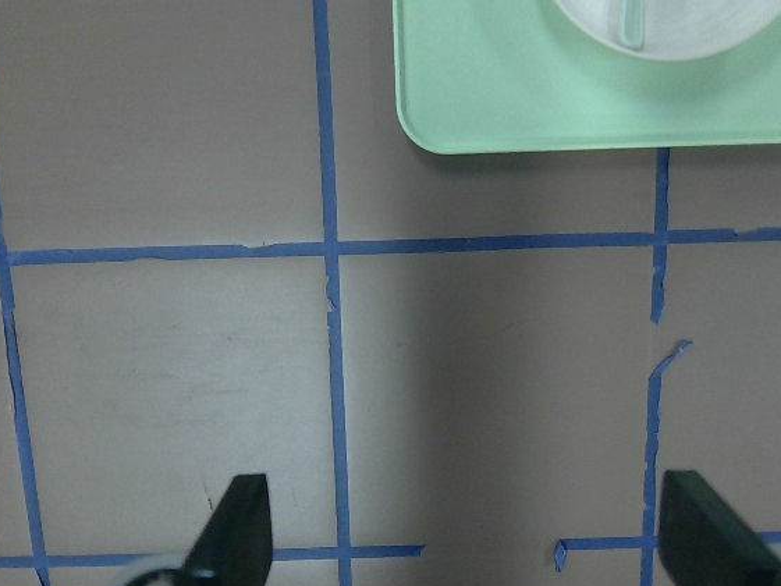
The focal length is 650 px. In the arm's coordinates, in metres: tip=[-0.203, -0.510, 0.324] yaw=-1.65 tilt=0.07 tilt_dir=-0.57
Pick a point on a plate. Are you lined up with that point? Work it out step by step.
Plate: pixel (645, 28)
Going straight down, the gripper lands at: (427, 320)
Gap right in the image ≈ 0.155 m
Gap up in the image ≈ 0.204 m
Image right, in the arm's axes = (cos(yaw), sin(yaw)) = (cos(-1.65), sin(-1.65)) = (-0.079, -0.997)
Image up, in the arm's axes = (-sin(yaw), cos(yaw)) = (0.997, -0.079)
Move = gap right × image right + gap up × image up = 0.155 × (-0.079, -0.997) + 0.204 × (0.997, -0.079) = (0.191, -0.171) m
New position = tip + move = (-0.203, -0.510) + (0.191, -0.171) = (-0.012, -0.681) m
Length of the move = √(0.191² + (-0.171)²) = 0.256 m
Lined up (within 0.02 m)? 0.256 ≥ 0.02, so no
